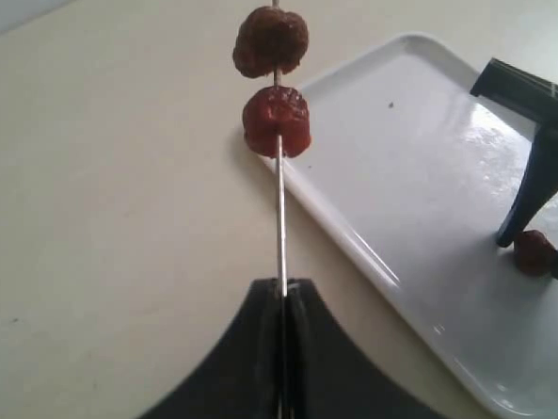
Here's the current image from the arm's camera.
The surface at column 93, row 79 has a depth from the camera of 358 mm.
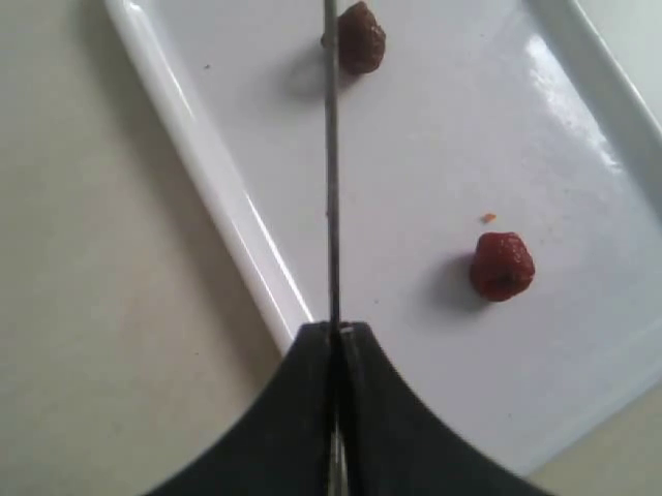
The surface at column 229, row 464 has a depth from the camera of 65 mm.
